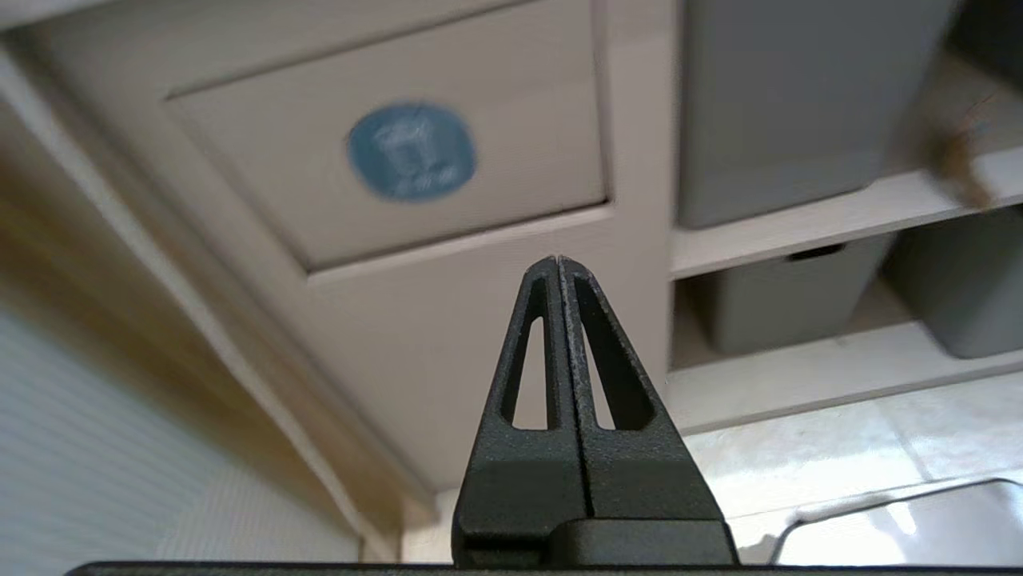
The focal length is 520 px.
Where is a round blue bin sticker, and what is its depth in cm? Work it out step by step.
Position in the image: (410, 142)
Edges: (350, 161), (471, 144)
Apparent span = √((471 − 350)² + (161 − 144)²) = 122 px
Physical span ≈ 9.6 cm
Distance from the camera = focal length × physical span / apparent span = 520 × 9.6 / 122 = 40.9 cm
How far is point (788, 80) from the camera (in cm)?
45.2
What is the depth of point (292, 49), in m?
0.330
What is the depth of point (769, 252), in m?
0.571
